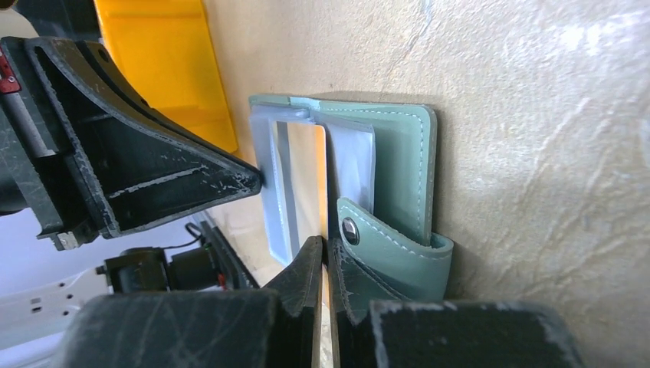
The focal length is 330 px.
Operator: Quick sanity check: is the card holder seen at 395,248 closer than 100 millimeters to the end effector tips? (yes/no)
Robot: yes
